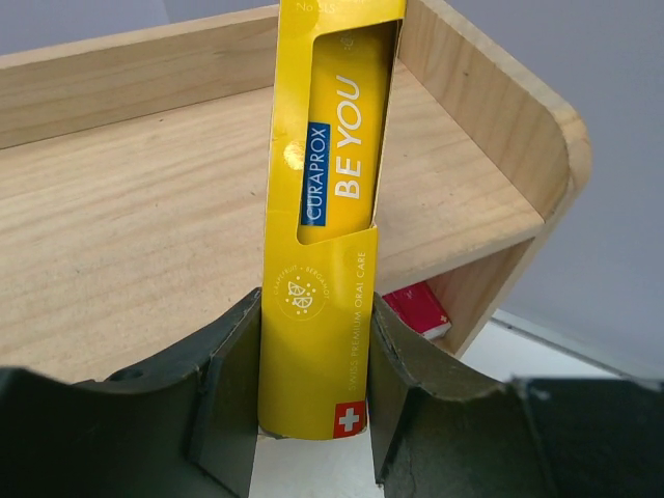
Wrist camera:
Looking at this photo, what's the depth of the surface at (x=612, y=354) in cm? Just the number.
62.2
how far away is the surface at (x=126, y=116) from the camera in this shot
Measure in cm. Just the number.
27.5
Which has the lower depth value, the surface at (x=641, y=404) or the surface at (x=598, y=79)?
surface at (x=641, y=404)
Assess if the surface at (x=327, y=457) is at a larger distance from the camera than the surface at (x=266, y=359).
Yes.
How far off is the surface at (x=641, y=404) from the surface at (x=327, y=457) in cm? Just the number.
58.0
